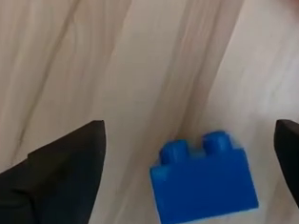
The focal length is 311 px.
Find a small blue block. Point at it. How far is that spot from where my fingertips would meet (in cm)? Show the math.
Where the fingertips would meet: at (195, 132), depth ~ 10.9 cm
Small blue block: at (203, 179), depth ~ 9.7 cm
Ahead = object depth - fingertip depth = 9.7 - 10.9 = -1.2 cm
Right of the fingertips ~ 0.1 cm
Down from the fingertips ~ 1.3 cm
Distance = sqrt(ahead**2 + right**2 + down**2) = sqrt((-1.2)**2 + 0.1**2 + 1.3**2) = 1.8 cm
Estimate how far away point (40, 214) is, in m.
0.062
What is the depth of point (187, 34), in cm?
13.4
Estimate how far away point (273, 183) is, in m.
0.125
